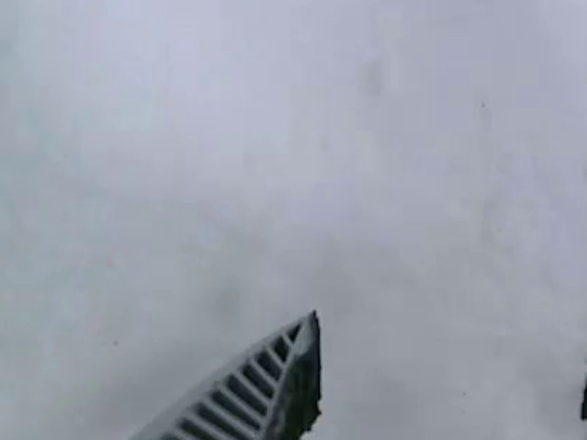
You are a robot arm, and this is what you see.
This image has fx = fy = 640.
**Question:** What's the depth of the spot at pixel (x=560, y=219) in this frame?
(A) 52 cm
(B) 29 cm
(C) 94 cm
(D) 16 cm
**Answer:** D

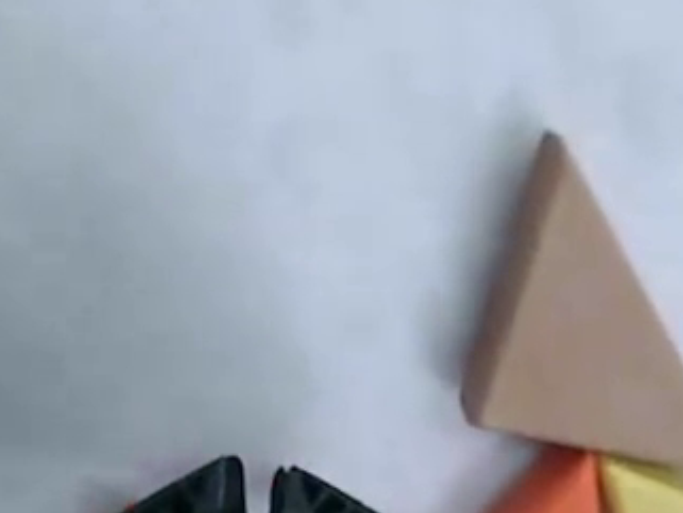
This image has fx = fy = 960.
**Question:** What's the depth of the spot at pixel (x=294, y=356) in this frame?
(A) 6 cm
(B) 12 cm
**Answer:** B

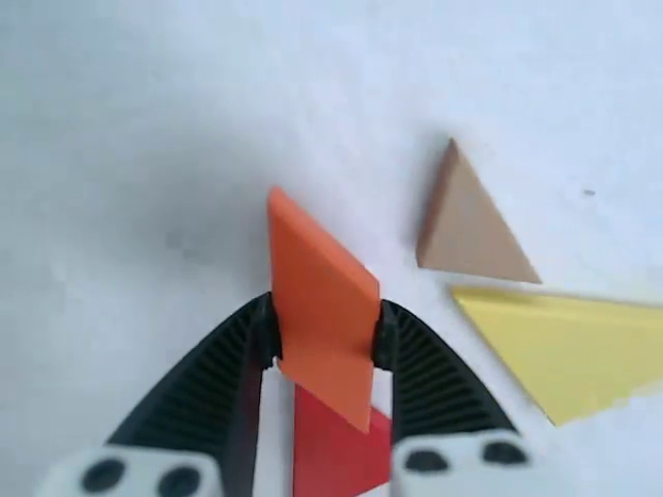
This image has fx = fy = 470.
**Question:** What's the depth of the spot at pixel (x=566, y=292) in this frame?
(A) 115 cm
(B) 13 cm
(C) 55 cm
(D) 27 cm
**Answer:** B

